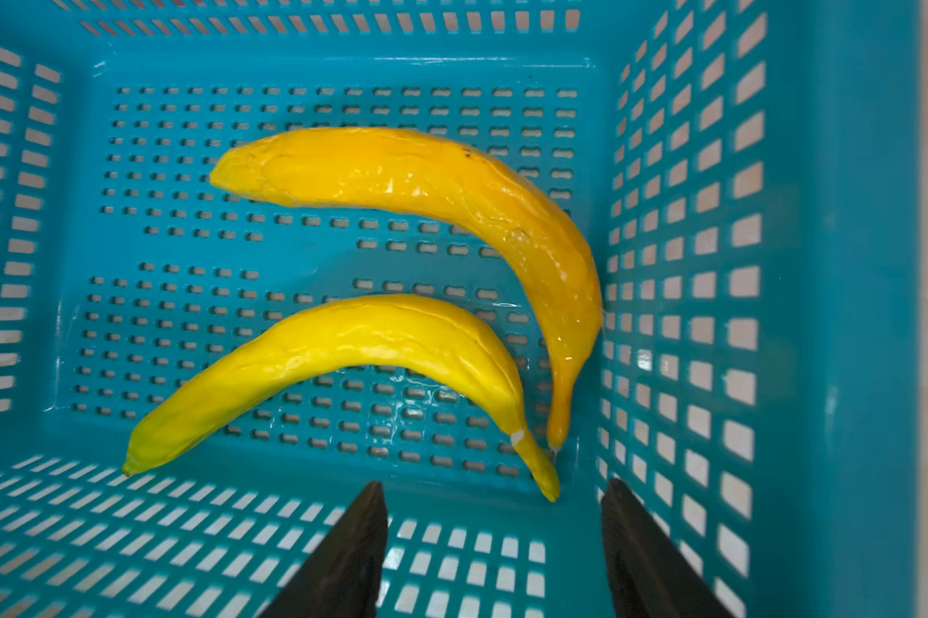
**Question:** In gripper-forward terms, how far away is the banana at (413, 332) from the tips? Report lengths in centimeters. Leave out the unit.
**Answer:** 6.9

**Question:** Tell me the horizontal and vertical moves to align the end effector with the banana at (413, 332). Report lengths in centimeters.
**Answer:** left: 3.2, up: 0.3

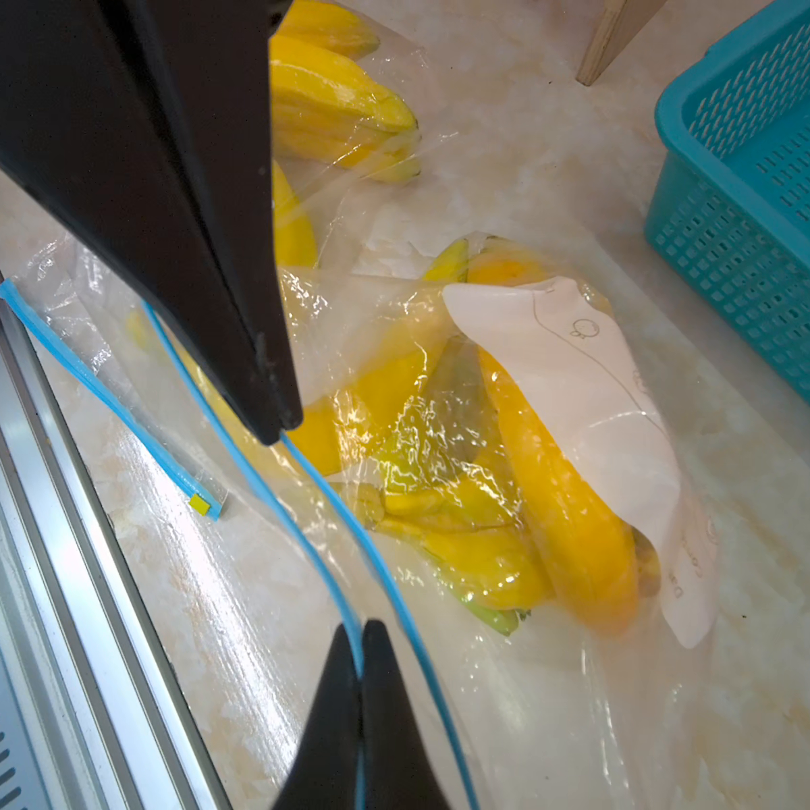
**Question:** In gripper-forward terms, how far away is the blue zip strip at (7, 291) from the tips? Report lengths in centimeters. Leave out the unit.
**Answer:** 30.2

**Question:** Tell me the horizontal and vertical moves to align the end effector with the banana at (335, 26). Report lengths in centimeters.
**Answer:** left: 1.7, up: 15.9

